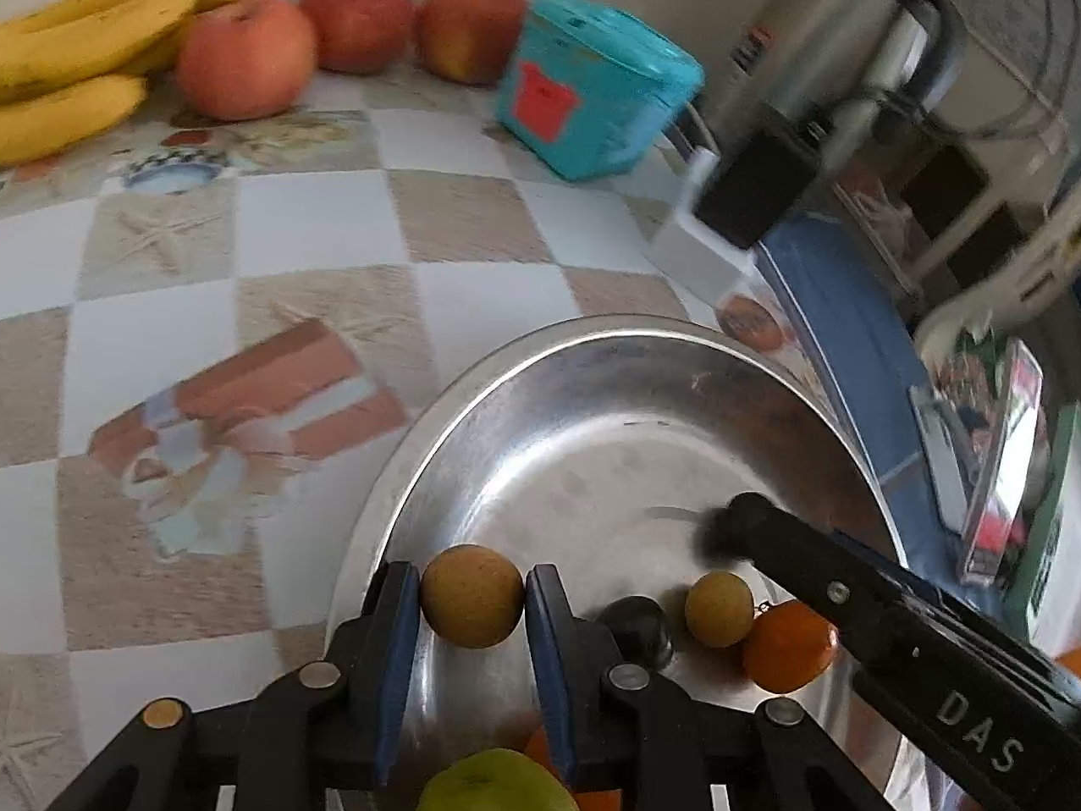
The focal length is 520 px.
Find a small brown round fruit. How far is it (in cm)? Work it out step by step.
Pixel: (471, 587)
Edges: (472, 544), (472, 648)
Size in the image = 648 - 544 = 104 px
Physical size ≈ 2.6 cm
Distance = focal length · physical size / size in the image = 520 · 2.6 / 104 = 13.0 cm
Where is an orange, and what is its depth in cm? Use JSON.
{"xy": [791, 644], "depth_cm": 14.0}
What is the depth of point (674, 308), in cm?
22.8
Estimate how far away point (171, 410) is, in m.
0.147
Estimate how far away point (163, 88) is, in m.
0.212
